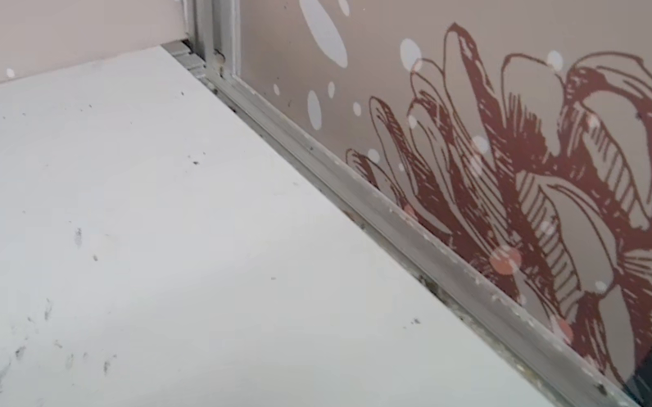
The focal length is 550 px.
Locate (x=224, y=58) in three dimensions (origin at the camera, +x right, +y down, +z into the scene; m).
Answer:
(-0.101, -0.128, 0.533)

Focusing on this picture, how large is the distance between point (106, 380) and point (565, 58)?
257 millimetres

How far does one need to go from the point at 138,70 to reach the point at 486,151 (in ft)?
0.936

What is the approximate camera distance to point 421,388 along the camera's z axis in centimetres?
25.0

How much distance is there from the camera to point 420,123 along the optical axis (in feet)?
1.228

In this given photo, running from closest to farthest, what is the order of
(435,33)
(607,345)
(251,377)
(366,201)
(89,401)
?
1. (89,401)
2. (251,377)
3. (607,345)
4. (435,33)
5. (366,201)

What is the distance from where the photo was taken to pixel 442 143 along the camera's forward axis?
0.365 metres

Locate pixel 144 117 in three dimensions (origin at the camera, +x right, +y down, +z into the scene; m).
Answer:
(-0.136, -0.059, 0.400)

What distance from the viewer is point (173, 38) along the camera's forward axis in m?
0.543

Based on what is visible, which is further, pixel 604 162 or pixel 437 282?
pixel 437 282

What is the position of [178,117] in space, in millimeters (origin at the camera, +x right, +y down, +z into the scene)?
(-111, -59, 405)

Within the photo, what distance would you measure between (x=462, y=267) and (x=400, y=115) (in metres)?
0.102

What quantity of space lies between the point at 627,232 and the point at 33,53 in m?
0.452

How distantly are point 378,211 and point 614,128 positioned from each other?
15.2cm

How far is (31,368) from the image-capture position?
22.7 cm

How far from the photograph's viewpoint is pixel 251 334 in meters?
0.261

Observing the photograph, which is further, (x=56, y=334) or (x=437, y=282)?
(x=437, y=282)

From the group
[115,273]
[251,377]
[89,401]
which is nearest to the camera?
[89,401]

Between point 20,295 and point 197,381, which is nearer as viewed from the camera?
point 197,381

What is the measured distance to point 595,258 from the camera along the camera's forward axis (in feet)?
0.993

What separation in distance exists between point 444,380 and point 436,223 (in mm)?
147

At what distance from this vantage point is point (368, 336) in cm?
26.9

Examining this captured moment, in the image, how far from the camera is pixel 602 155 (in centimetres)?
28.6
